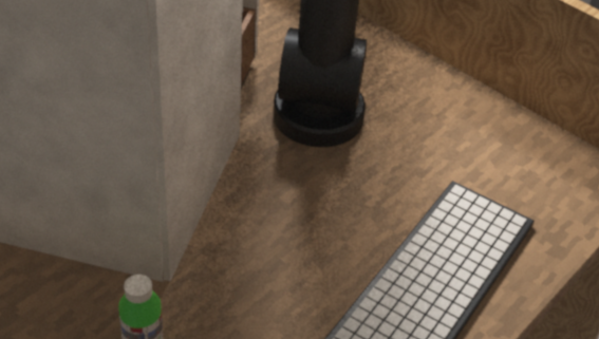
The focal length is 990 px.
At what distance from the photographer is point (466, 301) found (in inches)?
49.04

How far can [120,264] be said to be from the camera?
49.71 inches

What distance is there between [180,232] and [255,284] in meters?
0.115

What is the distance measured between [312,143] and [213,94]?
22.8 centimetres

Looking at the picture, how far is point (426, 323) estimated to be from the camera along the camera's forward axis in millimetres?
1218

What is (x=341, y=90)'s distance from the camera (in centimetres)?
139.2

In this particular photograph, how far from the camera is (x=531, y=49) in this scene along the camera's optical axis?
4.862 ft

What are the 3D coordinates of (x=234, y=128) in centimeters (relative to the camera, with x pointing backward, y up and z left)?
(-141.9, 5.9, 9.3)

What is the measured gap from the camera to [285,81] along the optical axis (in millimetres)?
1398

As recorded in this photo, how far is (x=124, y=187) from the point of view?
1160mm

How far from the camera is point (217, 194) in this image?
4.519 ft

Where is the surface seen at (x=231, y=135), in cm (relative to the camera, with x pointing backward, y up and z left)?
(-141.6, 4.8, 9.6)

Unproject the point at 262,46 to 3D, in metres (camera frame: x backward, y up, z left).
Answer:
(-1.618, 0.199, 0.060)

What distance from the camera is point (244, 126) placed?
148.0 cm
